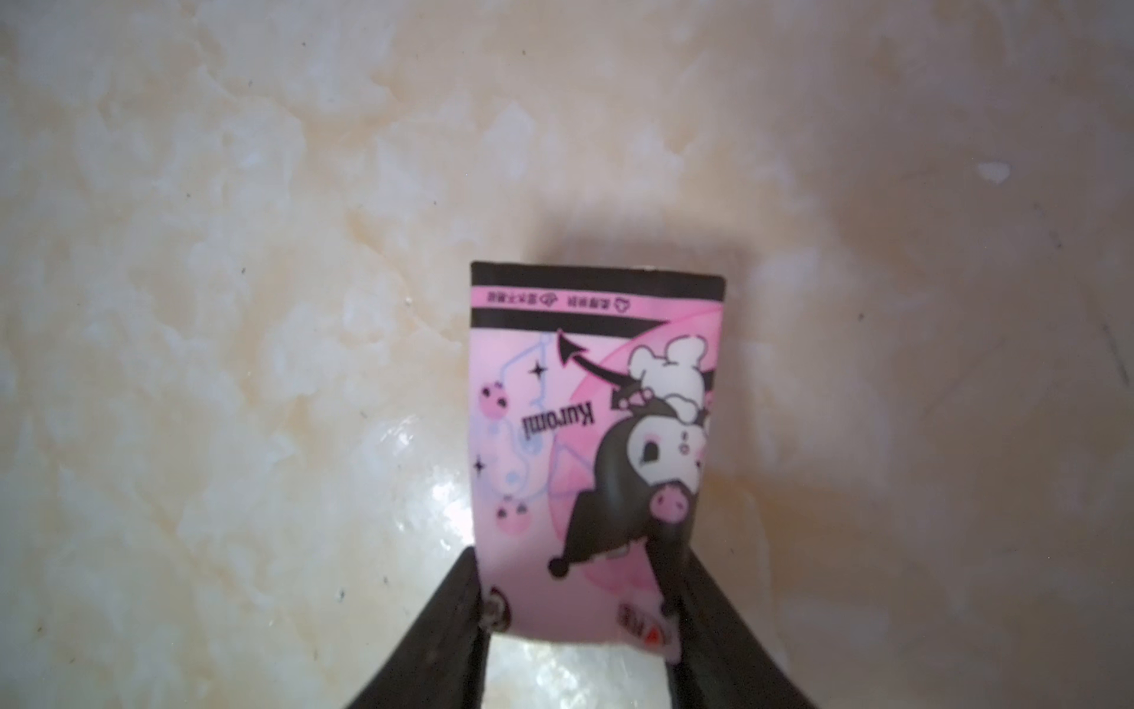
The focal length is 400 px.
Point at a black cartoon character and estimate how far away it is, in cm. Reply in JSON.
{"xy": [647, 459], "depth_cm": 7.5}
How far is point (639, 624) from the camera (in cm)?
7.6
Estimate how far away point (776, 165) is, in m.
0.101
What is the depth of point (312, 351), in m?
0.118
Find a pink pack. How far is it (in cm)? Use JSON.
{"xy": [592, 345], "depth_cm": 7.7}
